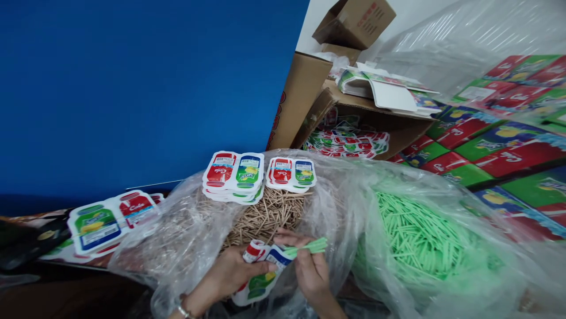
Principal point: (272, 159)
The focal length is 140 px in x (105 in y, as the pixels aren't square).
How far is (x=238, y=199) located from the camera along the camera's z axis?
13.26 inches

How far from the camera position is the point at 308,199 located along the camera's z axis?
0.353 metres

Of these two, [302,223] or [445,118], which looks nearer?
[302,223]

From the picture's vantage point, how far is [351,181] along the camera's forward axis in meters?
0.364

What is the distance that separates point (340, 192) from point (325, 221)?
0.107m

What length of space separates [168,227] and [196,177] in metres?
0.145

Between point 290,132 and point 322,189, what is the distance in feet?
0.879

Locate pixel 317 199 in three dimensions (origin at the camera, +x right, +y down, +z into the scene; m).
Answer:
(0.107, 0.126, 0.329)

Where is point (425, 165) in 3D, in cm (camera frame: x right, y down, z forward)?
(56.9, 3.4, 51.8)

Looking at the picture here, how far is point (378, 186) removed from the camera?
16.19 inches

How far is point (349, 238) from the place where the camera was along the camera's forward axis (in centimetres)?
28.5

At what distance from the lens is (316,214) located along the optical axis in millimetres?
308

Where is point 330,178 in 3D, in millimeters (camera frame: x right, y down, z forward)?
(168, 76, 403)

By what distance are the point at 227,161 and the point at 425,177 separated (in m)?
0.545

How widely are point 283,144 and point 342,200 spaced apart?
30.8 cm

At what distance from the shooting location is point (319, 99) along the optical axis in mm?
531

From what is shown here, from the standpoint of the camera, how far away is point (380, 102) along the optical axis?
1.298 ft

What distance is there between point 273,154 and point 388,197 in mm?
383

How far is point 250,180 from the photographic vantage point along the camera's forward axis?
318 millimetres
